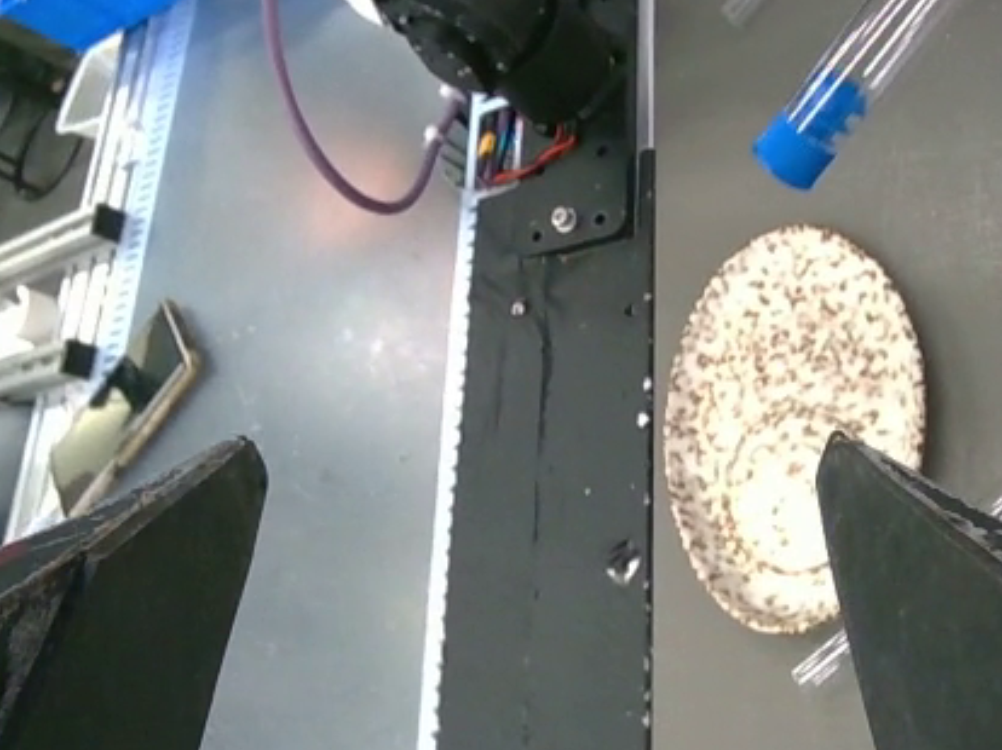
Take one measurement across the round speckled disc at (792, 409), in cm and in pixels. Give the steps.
Actual span ≈ 14.9 cm
Endpoints: (700, 577), (875, 262)
Span in pixels = √((875 - 700)² + (577 - 262)²) = 360 px
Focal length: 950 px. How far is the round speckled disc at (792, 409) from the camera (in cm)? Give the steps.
Depth = focal length × actual span / span in pixels = 950 × 14.9 / 360 = 39.3 cm
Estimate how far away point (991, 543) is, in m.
0.099
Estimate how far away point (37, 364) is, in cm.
75.7
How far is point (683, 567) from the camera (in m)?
0.414
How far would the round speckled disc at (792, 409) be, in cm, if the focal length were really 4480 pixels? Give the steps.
Depth = focal length × actual span / span in pixels = 4480 × 14.9 / 360 = 185.4 cm
